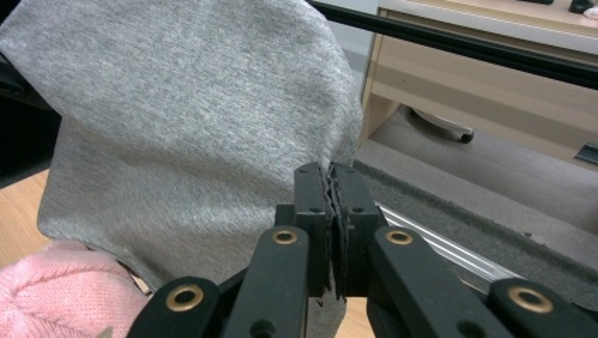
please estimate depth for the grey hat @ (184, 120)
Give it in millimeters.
165 millimeters.
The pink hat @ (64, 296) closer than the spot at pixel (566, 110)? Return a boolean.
True
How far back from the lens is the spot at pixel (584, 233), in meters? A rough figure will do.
1.21 meters.
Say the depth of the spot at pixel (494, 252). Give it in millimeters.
1121 millimeters.
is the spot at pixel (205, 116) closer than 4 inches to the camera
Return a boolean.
False
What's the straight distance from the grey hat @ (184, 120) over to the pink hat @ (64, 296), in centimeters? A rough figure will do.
10 centimeters.
